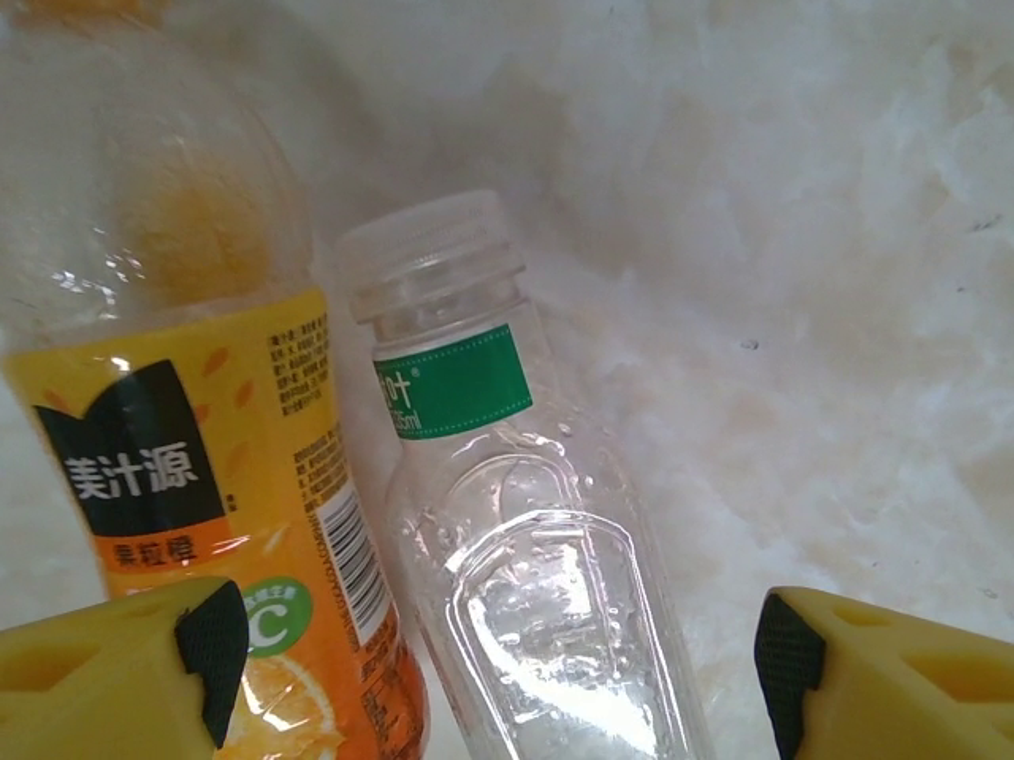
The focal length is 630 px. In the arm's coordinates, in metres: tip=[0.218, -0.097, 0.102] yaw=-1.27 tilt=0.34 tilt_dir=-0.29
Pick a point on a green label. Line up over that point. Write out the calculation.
Green label: pixel (460, 387)
Going straight down, the gripper lands at: (441, 452)
Gap right in the picture ≈ 0.000 m
Gap up in the picture ≈ 0.026 m
Picture right, in the arm's axes = (cos(yaw), sin(yaw)) = (cos(-1.27), sin(-1.27)) = (0.296, -0.955)
Picture up, in the arm's axes = (-sin(yaw), cos(yaw)) = (0.955, 0.296)
Move = gap right × picture right + gap up × picture up = 0.000 × (0.296, -0.955) + 0.026 × (0.955, 0.296) = (0.025, 0.008) m
Goal = tip + move = (0.218, -0.097) + (0.025, 0.008) = (0.243, -0.089) m
Distance to move = √(0.025² + 0.008²) = 0.026 m
Lined up before the move (within 0.02 m)? 0.026 ≥ 0.02, so no
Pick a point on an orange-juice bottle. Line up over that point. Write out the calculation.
Orange-juice bottle: pixel (163, 317)
Going straight down, the gripper lands at: (441, 452)
Gap right in the picture ≈ -0.053 m
Gap up in the picture ≈ 0.043 m
Picture right, in the arm's axes = (cos(yaw), sin(yaw)) = (cos(-1.27), sin(-1.27)) = (0.296, -0.955)
Picture up, in the arm's axes = (-sin(yaw), cos(yaw)) = (0.955, 0.296)
Move = gap right × picture right + gap up × picture up = -0.053 × (0.296, -0.955) + 0.043 × (0.955, 0.296) = (0.025, 0.063) m
Goal = tip + move = (0.218, -0.097) + (0.025, 0.063) = (0.243, -0.034) m
Distance to move = √(0.025² + 0.063²) = 0.068 m
Lined up before the move (within 0.02 m)? 0.068 ≥ 0.02, so no
